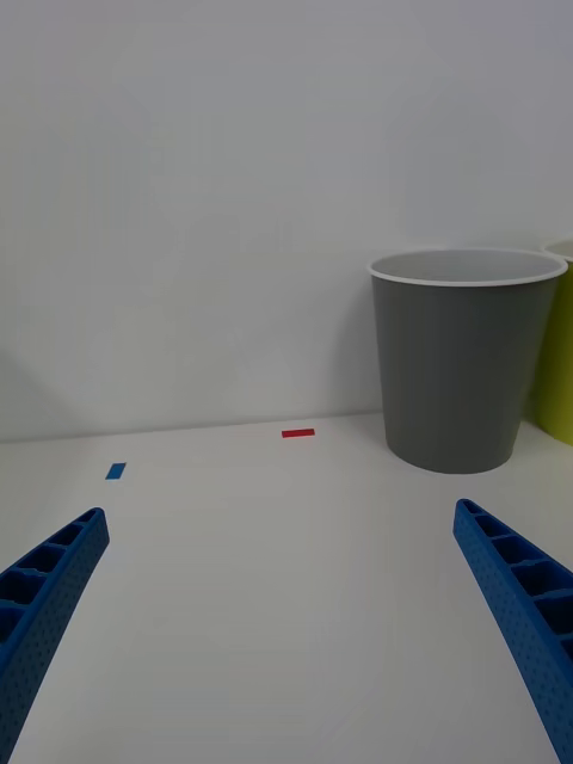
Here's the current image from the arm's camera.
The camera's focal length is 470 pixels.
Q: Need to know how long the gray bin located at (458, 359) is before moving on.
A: about 28.2 cm
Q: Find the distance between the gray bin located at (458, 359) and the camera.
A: about 45.9 cm
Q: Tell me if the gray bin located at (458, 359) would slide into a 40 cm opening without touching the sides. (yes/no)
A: yes
